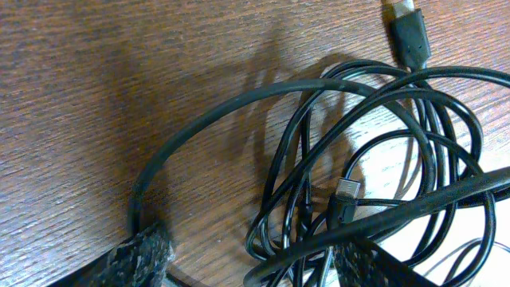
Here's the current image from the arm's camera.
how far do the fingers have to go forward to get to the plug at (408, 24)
About 0.060 meters.
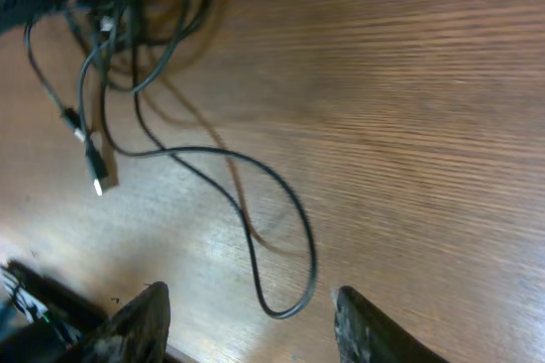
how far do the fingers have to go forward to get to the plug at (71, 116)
About 0.208 meters.
